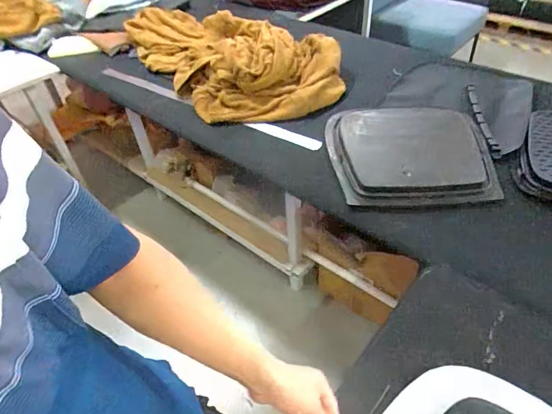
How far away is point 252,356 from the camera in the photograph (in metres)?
0.469

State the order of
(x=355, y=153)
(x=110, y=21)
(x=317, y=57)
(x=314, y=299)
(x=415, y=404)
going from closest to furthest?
(x=415, y=404)
(x=355, y=153)
(x=317, y=57)
(x=314, y=299)
(x=110, y=21)

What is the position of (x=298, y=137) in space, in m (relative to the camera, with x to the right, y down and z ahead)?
(0.070, -0.217, 1.235)

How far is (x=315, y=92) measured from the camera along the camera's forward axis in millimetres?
1282

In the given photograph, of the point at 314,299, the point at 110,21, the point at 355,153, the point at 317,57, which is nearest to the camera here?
the point at 355,153

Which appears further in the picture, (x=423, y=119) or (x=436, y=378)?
(x=423, y=119)

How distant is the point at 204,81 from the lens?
1.362 meters

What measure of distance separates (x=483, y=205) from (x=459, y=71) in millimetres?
703

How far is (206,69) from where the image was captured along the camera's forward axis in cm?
137.0

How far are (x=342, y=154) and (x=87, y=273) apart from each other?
83.6 centimetres

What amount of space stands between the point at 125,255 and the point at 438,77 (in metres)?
1.326

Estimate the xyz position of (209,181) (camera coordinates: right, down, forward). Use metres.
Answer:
(-0.295, -0.113, 1.769)

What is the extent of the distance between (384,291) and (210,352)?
3.227 feet

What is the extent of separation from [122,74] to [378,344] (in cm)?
135.4

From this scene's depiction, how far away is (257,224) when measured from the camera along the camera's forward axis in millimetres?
1678

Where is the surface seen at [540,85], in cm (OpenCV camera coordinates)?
(82.4, -37.7, 119.5)

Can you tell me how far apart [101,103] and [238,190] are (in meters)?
0.774

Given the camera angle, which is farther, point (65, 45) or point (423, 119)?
point (65, 45)

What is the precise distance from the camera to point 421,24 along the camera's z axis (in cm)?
215.1

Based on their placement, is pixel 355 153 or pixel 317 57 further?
pixel 317 57

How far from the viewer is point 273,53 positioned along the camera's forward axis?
4.256 ft

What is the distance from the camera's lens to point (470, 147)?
986 mm

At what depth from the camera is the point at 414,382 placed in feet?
2.136
